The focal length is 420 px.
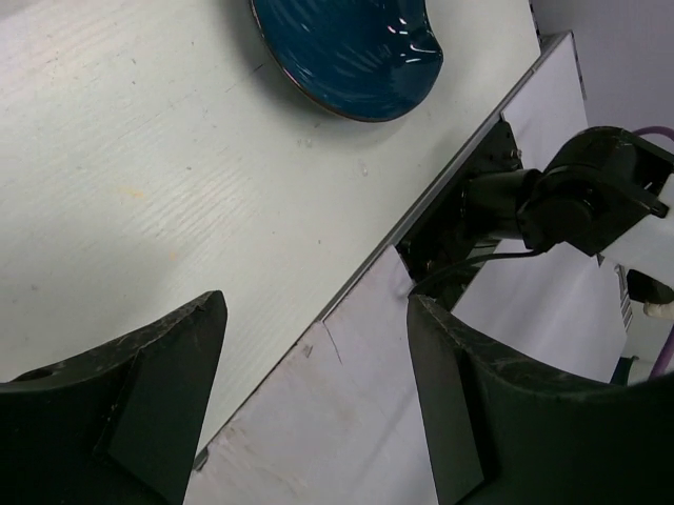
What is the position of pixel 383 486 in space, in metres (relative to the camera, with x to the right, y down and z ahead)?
(0.049, 0.206, 0.368)

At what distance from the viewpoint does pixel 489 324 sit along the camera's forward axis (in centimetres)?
45.9

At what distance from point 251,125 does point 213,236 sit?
71mm

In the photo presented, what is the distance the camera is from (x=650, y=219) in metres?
0.266

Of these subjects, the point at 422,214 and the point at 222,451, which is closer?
the point at 222,451

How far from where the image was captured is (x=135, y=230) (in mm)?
214

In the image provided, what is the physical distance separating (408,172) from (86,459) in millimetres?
314

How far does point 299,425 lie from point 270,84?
23.3cm

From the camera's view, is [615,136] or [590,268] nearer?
[615,136]

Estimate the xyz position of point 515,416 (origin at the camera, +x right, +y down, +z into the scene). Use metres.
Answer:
(0.028, 0.024, 0.061)

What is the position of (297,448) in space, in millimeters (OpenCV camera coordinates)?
(-23, 139, 297)

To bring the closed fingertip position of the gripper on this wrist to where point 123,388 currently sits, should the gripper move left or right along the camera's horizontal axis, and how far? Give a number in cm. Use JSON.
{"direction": "left", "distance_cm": 3.4}

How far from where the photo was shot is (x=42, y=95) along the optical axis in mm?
184

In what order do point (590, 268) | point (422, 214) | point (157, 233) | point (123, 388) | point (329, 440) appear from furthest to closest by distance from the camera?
1. point (590, 268)
2. point (422, 214)
3. point (329, 440)
4. point (157, 233)
5. point (123, 388)

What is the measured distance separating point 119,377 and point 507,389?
6.9cm

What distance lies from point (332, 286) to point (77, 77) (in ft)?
0.642

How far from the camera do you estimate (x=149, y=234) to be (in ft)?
0.718

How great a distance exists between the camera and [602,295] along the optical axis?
2.245 ft

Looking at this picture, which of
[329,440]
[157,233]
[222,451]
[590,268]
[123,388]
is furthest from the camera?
[590,268]

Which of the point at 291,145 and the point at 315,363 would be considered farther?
the point at 315,363

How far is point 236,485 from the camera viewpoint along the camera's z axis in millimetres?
267

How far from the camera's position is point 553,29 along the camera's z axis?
1.653 feet

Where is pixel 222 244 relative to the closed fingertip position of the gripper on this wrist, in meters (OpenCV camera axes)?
(-0.058, -0.024, 0.097)

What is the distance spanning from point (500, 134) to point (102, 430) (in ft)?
1.427

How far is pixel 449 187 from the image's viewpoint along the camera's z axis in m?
0.371

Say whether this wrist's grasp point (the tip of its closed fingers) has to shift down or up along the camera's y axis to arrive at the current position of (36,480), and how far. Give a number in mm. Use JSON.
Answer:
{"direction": "down", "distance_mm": 17}

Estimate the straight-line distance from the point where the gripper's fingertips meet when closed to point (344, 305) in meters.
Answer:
0.165
